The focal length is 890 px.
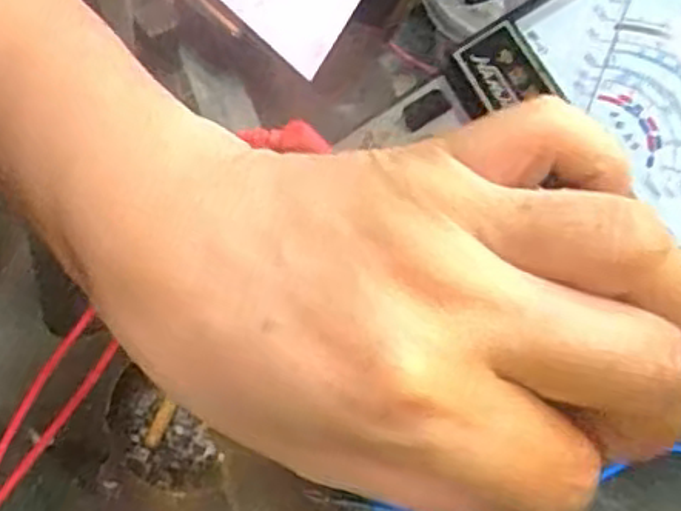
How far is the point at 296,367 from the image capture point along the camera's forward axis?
20.8cm

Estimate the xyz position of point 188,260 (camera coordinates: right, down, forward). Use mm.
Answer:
(-39, 1, 226)

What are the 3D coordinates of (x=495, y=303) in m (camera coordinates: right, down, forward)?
(0.033, 0.010, 0.209)

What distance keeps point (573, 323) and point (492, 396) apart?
0.078ft

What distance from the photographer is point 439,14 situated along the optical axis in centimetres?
38.3

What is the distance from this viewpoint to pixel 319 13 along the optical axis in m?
0.37

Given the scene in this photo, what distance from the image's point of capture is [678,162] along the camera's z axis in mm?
265

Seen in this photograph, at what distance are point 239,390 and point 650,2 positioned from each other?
17.6cm

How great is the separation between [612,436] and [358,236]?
0.07 metres

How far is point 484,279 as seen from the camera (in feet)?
0.69

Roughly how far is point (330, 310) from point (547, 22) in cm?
14.4

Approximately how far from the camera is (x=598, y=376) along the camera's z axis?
20.8cm

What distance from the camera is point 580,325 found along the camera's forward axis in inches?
8.26

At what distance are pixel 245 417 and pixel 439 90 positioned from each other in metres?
0.14

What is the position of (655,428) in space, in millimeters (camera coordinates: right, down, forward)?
(69, 38, 222)

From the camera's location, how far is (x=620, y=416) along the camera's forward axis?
0.22 metres

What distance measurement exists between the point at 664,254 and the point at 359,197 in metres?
0.07

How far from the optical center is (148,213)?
23.6cm
